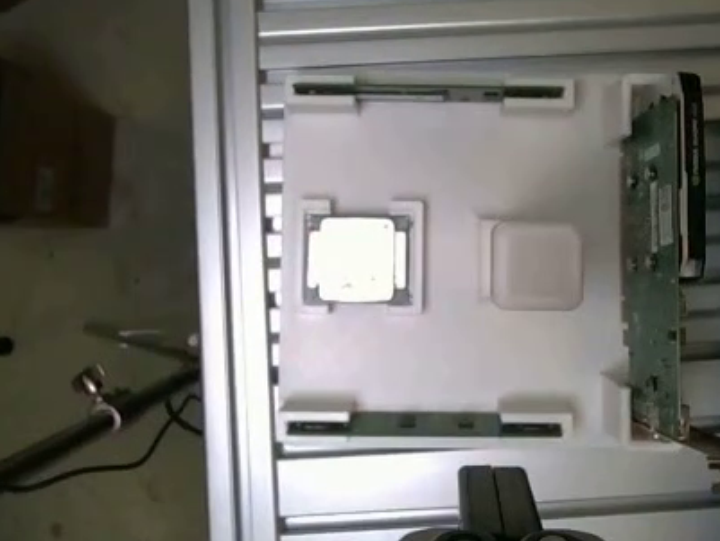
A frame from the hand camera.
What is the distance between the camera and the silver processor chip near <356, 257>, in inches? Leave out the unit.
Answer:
14.2
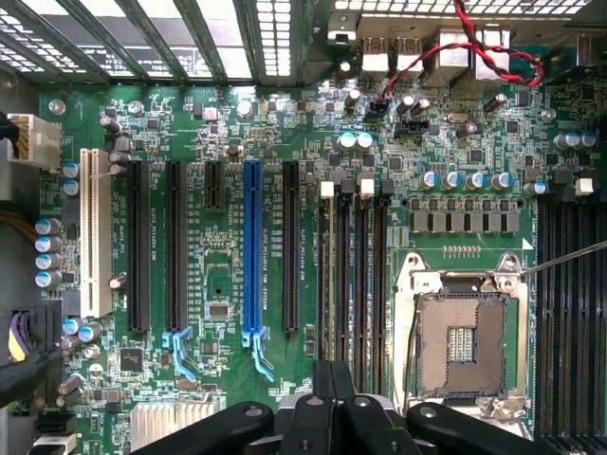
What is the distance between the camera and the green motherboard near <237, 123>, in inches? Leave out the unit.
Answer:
8.0
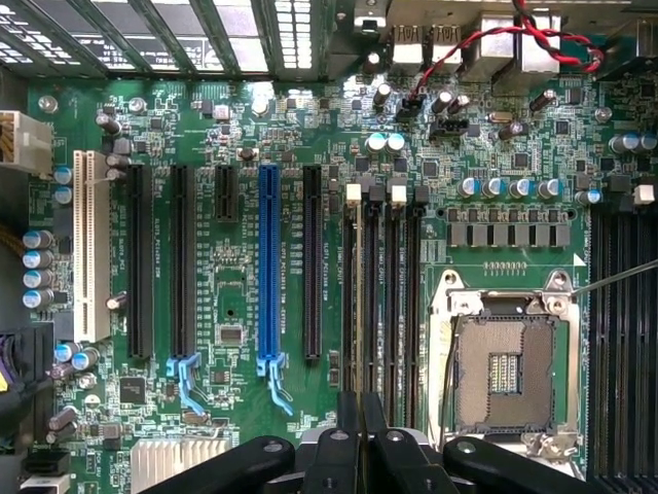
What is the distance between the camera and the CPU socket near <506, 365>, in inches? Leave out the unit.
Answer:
7.9
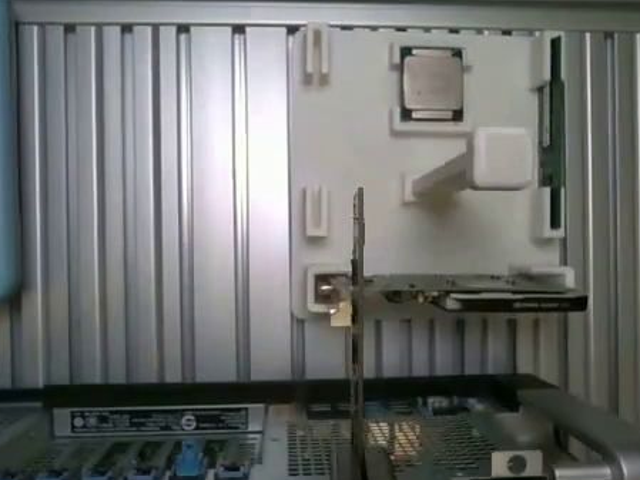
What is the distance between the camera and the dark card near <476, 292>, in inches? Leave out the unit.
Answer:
13.1
